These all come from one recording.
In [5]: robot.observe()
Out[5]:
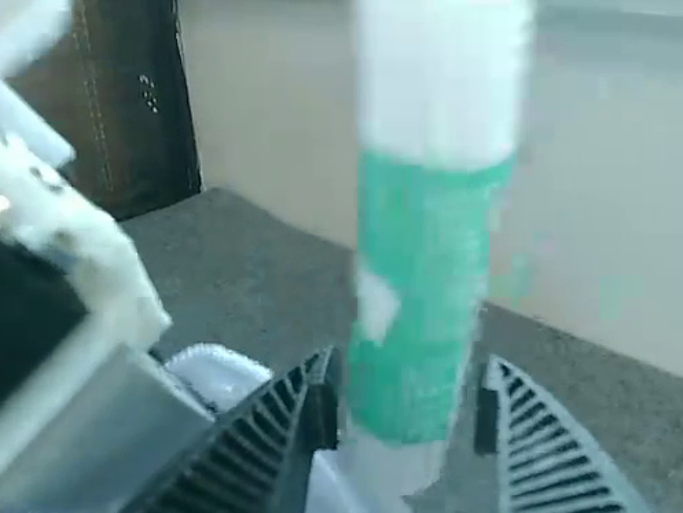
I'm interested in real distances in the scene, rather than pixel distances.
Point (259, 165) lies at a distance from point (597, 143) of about 0.377 m.
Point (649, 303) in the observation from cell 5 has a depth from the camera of 0.423 m.
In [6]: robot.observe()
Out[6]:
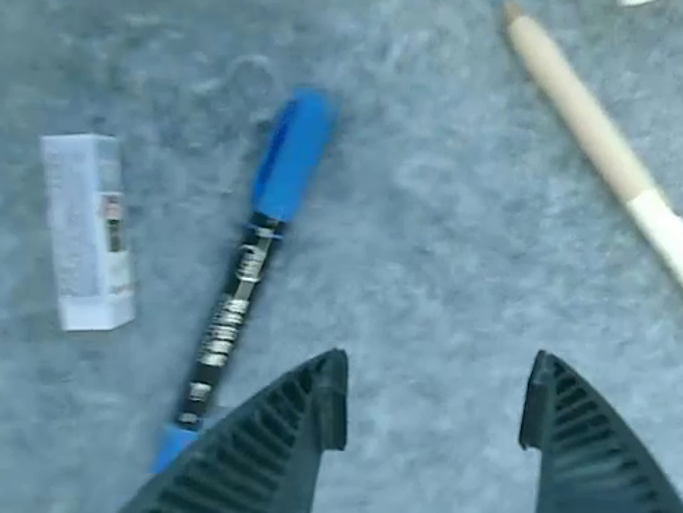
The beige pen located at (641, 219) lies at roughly 0.180 m from the camera.
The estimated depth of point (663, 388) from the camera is 0.189 m.
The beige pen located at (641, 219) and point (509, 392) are 0.068 m apart.
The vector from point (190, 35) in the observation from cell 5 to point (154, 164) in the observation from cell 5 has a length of 0.155 m.
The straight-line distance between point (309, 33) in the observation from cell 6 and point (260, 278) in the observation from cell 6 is 0.079 m.
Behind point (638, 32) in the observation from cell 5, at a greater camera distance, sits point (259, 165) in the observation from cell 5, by 0.314 m.
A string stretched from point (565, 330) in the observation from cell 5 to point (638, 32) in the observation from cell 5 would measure 0.230 m.
